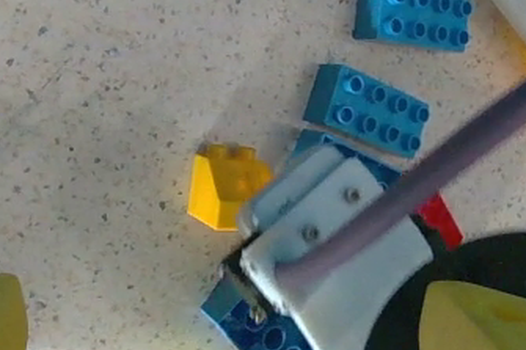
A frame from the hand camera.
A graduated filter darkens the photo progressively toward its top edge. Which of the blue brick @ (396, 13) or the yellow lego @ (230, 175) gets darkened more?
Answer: the blue brick
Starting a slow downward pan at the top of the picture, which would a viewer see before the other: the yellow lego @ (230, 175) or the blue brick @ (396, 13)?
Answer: the blue brick
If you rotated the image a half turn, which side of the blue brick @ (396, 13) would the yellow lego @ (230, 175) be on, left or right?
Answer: right
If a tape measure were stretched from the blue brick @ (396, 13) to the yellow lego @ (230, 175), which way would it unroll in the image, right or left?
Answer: left
